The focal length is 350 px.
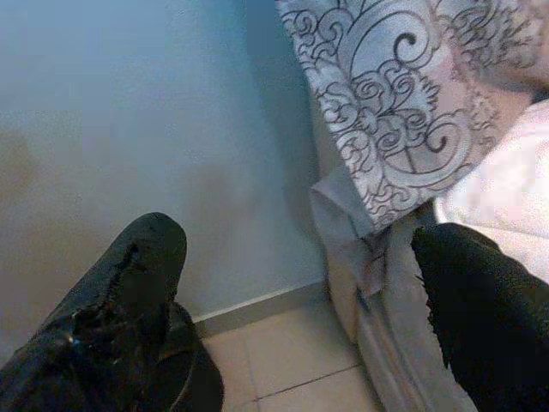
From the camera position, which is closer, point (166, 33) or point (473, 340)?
point (473, 340)

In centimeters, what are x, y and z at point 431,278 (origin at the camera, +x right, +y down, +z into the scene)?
(4.2, 2.0, 9.2)

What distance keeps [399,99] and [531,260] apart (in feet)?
0.537

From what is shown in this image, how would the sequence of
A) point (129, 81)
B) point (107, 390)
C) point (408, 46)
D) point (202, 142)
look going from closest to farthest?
point (107, 390)
point (408, 46)
point (129, 81)
point (202, 142)

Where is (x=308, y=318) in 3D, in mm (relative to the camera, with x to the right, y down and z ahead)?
(83, 287, 857)

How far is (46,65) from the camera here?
39.6 cm

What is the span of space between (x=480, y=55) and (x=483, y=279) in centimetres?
32.9

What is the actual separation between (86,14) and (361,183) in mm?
343

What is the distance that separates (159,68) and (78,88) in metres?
0.102

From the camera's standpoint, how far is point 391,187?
12.68 inches

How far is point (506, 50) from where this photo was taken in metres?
0.328

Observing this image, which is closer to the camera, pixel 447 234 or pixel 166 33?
pixel 447 234

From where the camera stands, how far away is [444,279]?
86mm

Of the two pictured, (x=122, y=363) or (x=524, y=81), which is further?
(x=524, y=81)

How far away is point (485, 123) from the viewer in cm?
32.1

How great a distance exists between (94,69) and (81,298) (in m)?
0.433

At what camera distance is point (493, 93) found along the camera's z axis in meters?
0.344

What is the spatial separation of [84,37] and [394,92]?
13.43 inches

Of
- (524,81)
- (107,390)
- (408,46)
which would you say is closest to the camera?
(107,390)

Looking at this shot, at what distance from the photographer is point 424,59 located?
28.6 cm

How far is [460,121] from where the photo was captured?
306mm

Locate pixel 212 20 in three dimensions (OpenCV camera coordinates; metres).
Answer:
(-0.074, -0.216, 0.412)

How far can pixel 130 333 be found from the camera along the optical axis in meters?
0.064
